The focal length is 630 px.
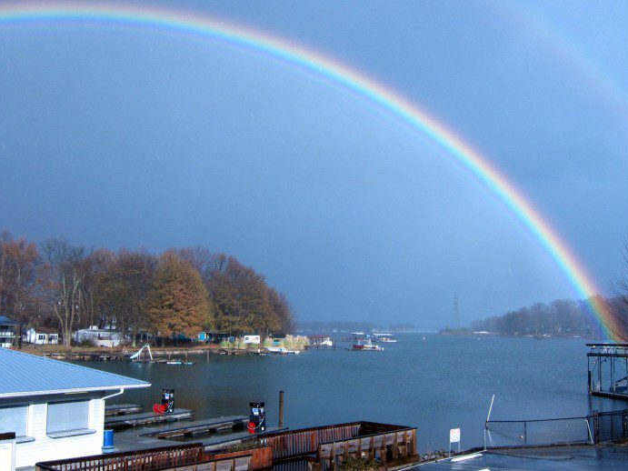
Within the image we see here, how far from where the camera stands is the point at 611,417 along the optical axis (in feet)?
86.0

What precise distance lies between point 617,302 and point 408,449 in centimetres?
5215

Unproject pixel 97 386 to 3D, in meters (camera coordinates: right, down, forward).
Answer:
(-6.55, 4.58, 19.04)

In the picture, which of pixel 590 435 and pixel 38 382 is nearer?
pixel 38 382

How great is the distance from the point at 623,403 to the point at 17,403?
4798 centimetres

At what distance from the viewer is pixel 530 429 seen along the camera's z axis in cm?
3643

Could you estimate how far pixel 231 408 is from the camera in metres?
45.3

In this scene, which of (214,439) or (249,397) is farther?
(249,397)

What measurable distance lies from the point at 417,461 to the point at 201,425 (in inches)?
590

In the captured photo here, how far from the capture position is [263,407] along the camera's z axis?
3198 centimetres

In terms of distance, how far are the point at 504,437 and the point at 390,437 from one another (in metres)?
15.6

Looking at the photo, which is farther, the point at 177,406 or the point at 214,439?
the point at 177,406

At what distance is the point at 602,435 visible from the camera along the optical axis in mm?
26099

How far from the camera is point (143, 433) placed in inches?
1162

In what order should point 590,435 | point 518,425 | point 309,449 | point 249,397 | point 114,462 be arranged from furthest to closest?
point 249,397, point 518,425, point 590,435, point 309,449, point 114,462

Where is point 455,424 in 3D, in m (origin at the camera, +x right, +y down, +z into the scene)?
(8.85, 11.78, 39.79)

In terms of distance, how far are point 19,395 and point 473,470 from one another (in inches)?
520

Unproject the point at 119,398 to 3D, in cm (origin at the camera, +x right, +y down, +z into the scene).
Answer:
(-1497, 1254, 4841)

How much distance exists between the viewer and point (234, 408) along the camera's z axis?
4536cm

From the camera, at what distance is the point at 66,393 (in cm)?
1858

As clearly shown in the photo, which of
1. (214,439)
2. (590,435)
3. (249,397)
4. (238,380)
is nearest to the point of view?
(590,435)

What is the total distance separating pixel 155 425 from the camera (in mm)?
33705

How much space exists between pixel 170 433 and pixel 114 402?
17754 mm
